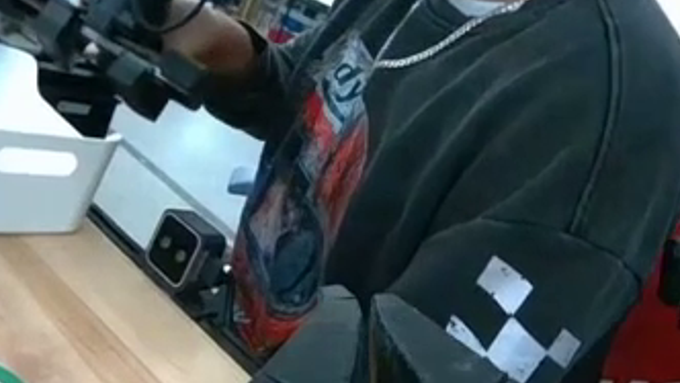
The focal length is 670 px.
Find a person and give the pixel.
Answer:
(504, 138)

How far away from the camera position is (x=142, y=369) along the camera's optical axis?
372 millimetres

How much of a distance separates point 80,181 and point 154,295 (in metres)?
0.10

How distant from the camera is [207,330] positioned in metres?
0.45

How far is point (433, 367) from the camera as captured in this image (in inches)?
3.08

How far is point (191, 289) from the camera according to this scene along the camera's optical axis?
18.50 inches

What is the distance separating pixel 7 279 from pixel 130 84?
151mm

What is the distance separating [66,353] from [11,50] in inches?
12.84

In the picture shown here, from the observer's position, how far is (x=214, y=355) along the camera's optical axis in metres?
0.42

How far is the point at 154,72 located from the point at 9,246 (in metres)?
0.15

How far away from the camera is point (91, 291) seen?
41.0 cm

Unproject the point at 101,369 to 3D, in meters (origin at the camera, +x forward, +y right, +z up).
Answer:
(0.356, -0.132, -0.098)

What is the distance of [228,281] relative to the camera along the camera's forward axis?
487mm

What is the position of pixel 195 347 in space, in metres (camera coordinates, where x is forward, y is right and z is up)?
(0.416, -0.093, -0.099)

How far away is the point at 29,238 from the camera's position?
43.7 cm
